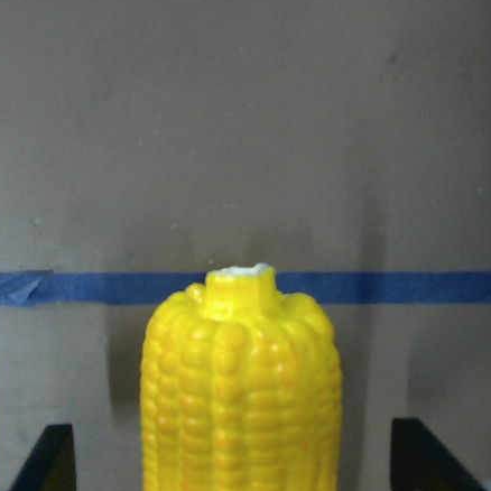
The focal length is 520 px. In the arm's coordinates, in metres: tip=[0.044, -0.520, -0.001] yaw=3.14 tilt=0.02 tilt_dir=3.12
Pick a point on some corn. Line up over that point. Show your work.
Corn: at (241, 401)
Where the gripper would land: (229, 433)
Offset right in the image: about -0.001 m
Offset up in the image: about 0.027 m
Image right, in the arm's axes = (cos(yaw), sin(yaw)) = (cos(3.14), sin(3.14)) = (-1.000, 0.002)
Image up, in the arm's axes = (-sin(yaw), cos(yaw)) = (-0.002, -1.000)
Move = offset right * image right + offset up * image up = -0.001 * (-1.000, 0.002) + 0.027 * (-0.002, -1.000) = (0.001, -0.027) m
Goal = tip + move = (0.044, -0.520) + (0.001, -0.027) = (0.045, -0.547) m
Length of the move = sqrt(0.001^2 + (-0.027)^2) = 0.027 m
Lined up before moving (within 0.02 m)? 0.027 >= 0.02, so no
